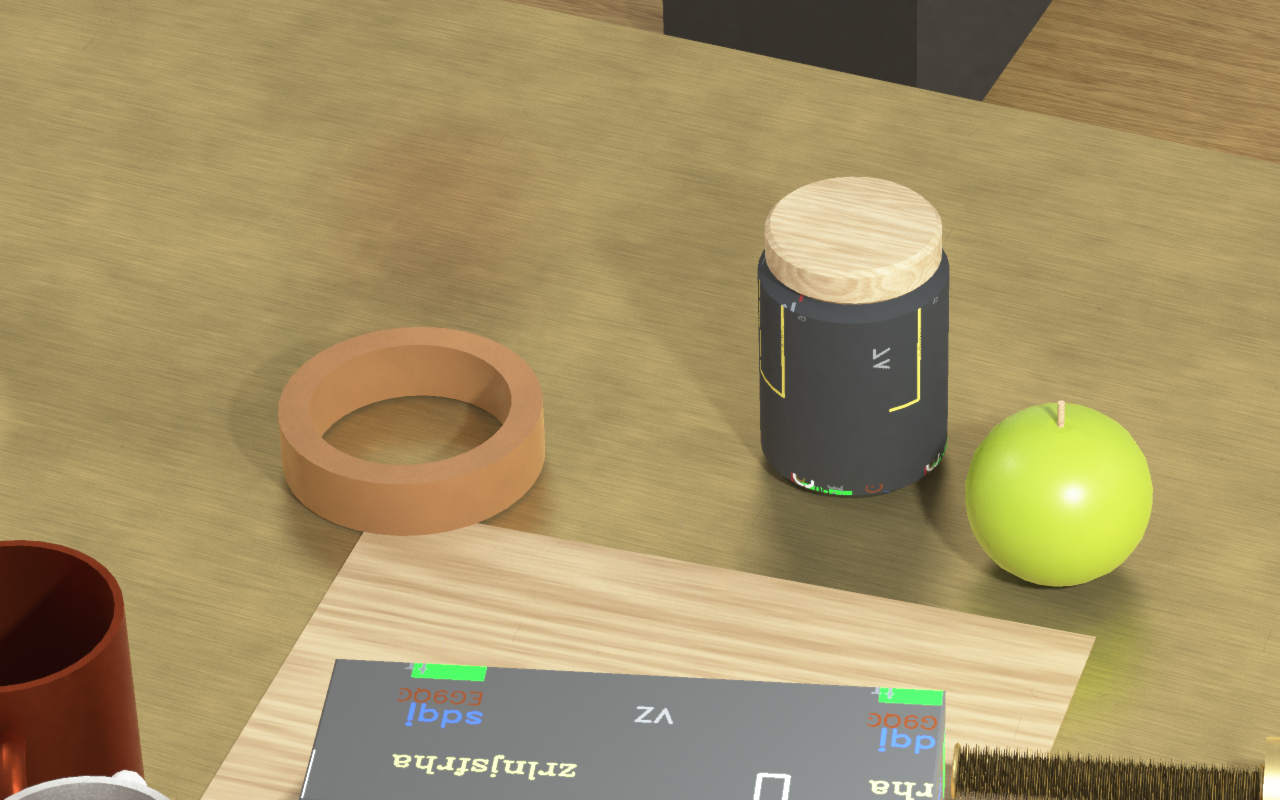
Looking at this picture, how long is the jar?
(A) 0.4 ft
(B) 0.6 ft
A
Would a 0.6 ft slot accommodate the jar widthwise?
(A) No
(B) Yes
B
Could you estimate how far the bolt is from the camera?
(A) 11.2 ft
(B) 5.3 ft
B
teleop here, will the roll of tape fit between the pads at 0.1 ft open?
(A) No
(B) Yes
A
